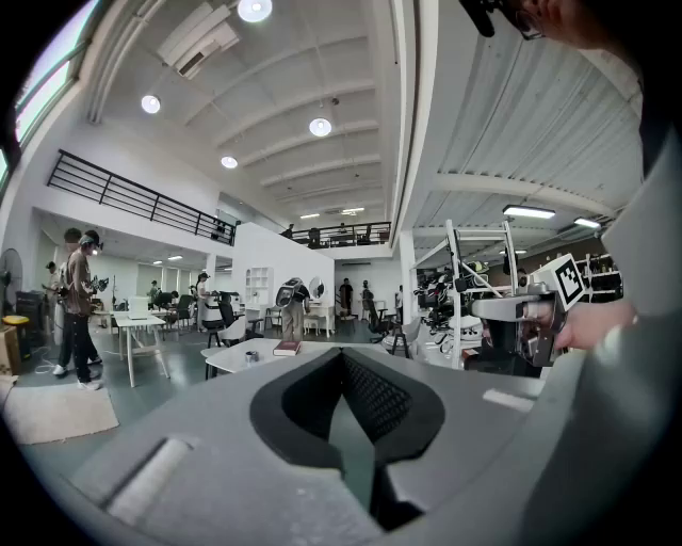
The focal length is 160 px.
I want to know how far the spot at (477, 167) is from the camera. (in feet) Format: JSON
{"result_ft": 5.2}
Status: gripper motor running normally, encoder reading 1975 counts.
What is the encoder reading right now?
1975 counts
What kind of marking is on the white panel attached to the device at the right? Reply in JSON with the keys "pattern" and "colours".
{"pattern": "square fiducial marker", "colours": ["black", "white"]}
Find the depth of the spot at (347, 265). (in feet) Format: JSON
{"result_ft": 22.2}
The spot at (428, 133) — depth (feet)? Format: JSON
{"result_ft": 3.4}
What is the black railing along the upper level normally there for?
Keeping people from falling off
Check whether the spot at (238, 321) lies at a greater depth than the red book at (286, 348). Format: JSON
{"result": true}
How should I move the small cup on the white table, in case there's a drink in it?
Keep it upright and move it slowly
